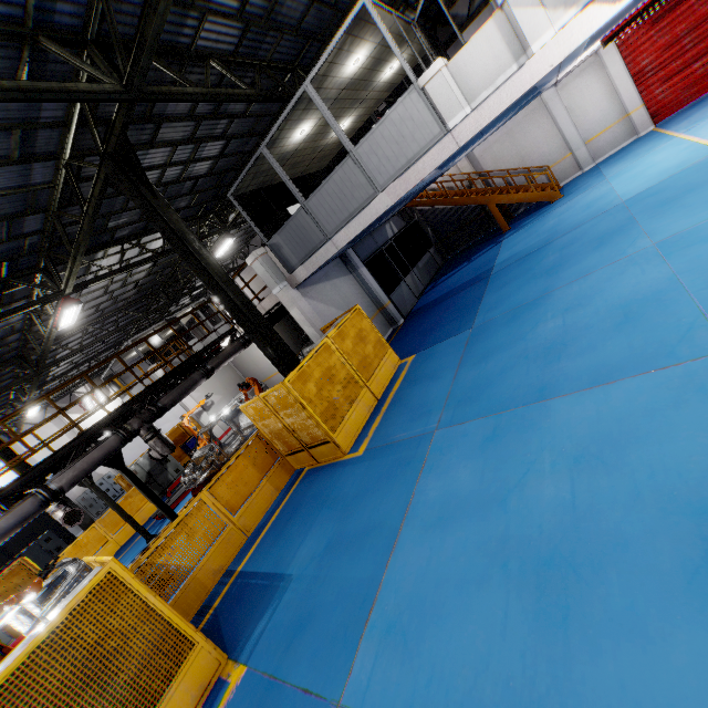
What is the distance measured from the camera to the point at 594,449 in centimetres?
405

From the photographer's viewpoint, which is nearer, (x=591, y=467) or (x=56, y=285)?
(x=591, y=467)

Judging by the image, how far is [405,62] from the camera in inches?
286

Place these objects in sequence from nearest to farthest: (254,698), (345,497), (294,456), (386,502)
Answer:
(254,698)
(386,502)
(345,497)
(294,456)

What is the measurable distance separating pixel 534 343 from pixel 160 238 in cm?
1538

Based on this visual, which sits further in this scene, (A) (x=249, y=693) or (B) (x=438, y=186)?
(B) (x=438, y=186)

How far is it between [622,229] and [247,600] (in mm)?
11155

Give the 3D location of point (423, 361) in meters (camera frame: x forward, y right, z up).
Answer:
(9.84, 1.92, -0.20)

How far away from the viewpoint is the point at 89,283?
1180 cm

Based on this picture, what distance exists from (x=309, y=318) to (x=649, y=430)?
30.7 feet

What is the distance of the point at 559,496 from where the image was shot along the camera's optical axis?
3867 millimetres

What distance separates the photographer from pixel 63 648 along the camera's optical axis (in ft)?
13.9

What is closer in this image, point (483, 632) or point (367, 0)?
point (483, 632)

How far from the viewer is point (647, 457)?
11.8 feet

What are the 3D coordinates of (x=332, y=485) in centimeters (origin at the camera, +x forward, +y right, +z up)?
(739, -45, -274)

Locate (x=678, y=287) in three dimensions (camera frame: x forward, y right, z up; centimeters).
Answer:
(541, 497, 102)

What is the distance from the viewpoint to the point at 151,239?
14953mm

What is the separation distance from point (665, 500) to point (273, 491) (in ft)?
25.0

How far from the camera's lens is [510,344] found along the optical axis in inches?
290

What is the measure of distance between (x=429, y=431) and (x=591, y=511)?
3.26 metres

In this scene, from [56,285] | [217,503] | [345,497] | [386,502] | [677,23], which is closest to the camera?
[386,502]

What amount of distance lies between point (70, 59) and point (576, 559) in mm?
9827

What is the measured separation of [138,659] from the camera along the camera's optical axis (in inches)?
182
